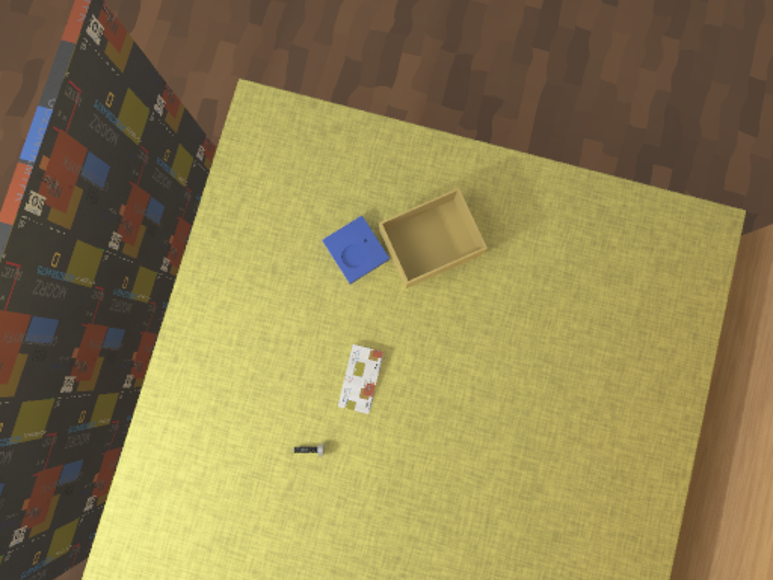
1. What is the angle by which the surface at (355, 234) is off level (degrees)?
Approximately 0 deg
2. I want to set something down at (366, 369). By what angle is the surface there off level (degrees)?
Approximately 8 deg
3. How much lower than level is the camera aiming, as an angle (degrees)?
Approximately 83 deg
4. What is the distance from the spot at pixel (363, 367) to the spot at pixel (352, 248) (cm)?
Approximately 17.2 cm
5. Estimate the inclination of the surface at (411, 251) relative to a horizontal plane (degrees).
Approximately 0 deg
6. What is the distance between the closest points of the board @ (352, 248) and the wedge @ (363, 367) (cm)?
Approximately 8.7 cm
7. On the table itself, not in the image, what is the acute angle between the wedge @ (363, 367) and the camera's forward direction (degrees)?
Approximately 13 deg
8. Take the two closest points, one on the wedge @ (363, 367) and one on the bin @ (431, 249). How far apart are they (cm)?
Approximately 9.7 cm
